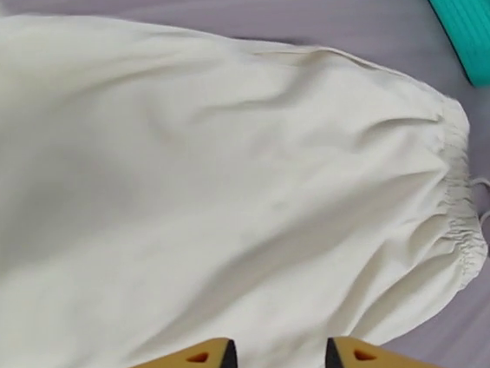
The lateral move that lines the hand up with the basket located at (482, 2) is 25.7 cm right.
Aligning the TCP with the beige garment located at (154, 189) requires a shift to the left.
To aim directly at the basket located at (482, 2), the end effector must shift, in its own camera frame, up.
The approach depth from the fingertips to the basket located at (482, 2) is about 34.1 cm.
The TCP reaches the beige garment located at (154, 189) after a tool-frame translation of 7.3 cm left, 2.1 cm down and 13.7 cm forward.
